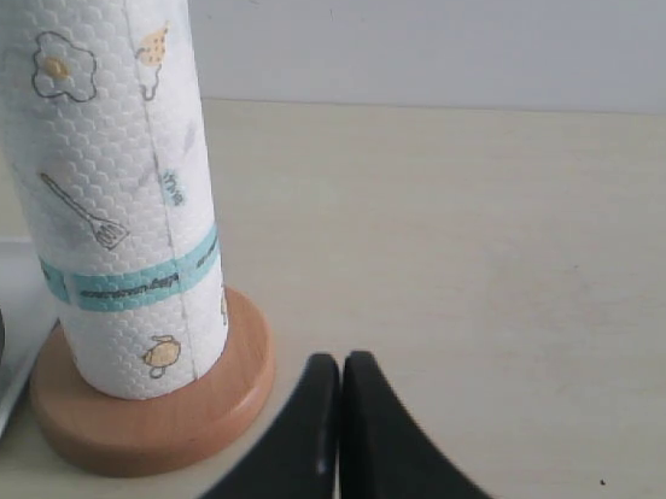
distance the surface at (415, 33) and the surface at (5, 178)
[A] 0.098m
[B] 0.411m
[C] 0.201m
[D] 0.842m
[B]
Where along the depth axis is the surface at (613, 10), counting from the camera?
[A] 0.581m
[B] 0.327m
[A]
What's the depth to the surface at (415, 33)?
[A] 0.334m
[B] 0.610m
[B]
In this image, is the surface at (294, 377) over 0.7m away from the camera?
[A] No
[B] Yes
[A]
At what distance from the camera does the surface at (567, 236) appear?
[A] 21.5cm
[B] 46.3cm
[B]
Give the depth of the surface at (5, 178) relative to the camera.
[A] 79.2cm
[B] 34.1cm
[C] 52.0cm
[C]
